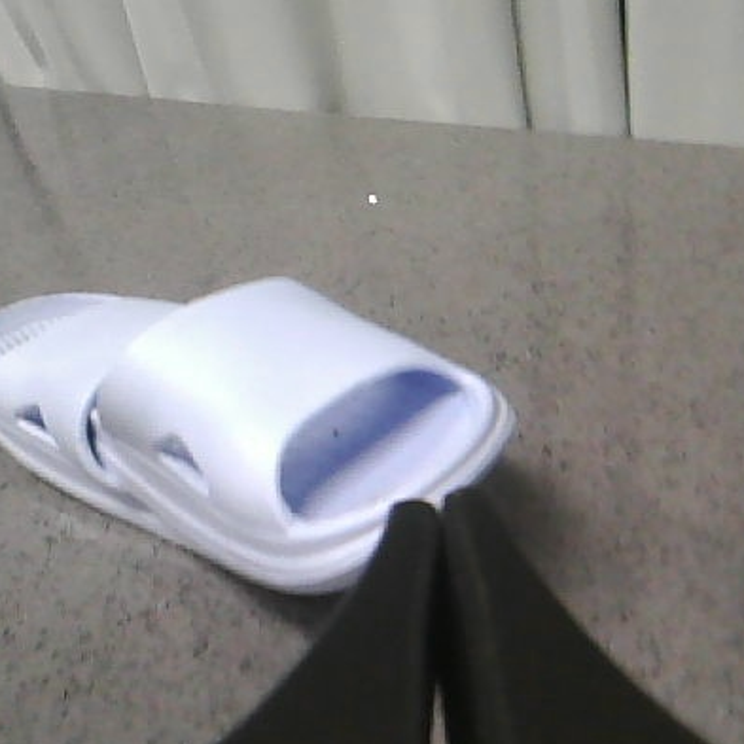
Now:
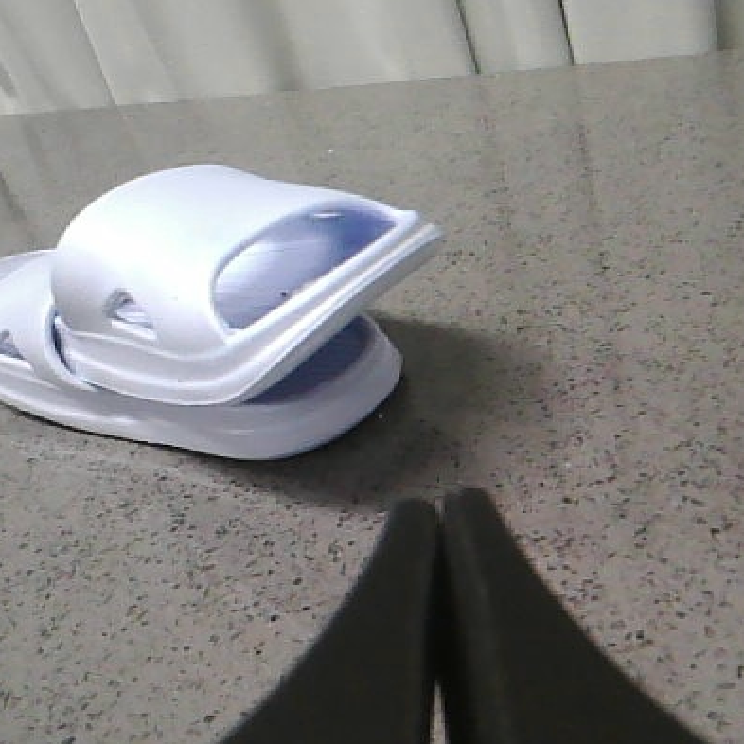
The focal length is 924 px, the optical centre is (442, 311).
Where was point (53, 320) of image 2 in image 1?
[89, 413]
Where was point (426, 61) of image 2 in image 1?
[477, 108]
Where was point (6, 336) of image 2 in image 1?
[35, 409]
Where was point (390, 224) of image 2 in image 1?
[461, 388]
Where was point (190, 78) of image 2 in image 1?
[231, 84]
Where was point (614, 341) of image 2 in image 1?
[662, 499]
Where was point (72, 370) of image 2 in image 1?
[104, 466]
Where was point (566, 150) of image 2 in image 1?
[619, 244]
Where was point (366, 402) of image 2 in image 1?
hidden
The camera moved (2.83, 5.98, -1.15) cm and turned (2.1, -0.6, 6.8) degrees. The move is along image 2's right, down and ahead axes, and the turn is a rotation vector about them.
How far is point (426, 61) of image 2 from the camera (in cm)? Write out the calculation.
Same point in image 1: (477, 108)
Lens distortion: small
With the camera's turn undone = (477, 108) rotated by (-2.1, 0.6, -6.8) degrees = (464, 140)
Shift in y = 140 − 61 = 79 px
Pixels from centre = 140 − 311 = -171 px
Depth = (focal length × move down − pixels from centre × move ahead) / shift = (924 × 5.98 − (-171) × (-1.15)) / 79 = (5525.52 − 196.65) / 79 = 5328.87 / 79 = 67.5 cm
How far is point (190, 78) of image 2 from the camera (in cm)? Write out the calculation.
Same point in image 1: (231, 84)
Lens distortion: small
With the camera's turn undone = (231, 84) rotated by (-2.1, 0.6, -6.8) degrees = (220, 146)
Shift in y = 146 − 78 = 68 px
Pixels from centre = 146 − 311 = -165 px
Depth = (focal length × move down − pixels from centre × move ahead) / shift = (924 × 5.98 − (-165) × (-1.15)) / 68 = (5525.52 − 189.75) / 68 = 5335.77 / 68 = 78.5 cm
